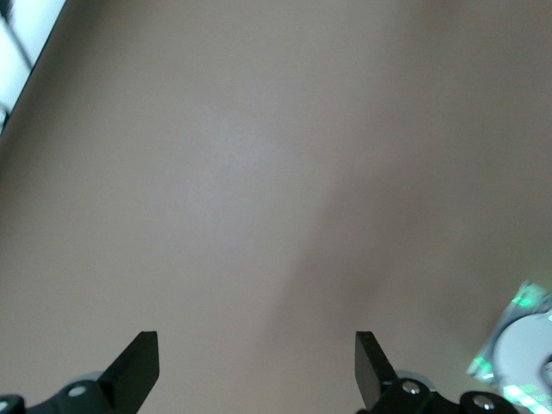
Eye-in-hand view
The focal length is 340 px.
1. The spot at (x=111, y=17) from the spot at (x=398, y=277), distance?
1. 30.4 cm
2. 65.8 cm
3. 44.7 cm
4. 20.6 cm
2.
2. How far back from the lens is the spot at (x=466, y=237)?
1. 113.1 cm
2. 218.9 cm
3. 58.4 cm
3.
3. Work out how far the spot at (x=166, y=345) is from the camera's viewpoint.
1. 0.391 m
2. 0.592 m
2.
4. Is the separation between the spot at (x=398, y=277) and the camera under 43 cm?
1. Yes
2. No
2.
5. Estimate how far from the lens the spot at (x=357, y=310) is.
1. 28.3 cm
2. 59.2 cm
2.
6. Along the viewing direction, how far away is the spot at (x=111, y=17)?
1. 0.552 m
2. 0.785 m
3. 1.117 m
1.
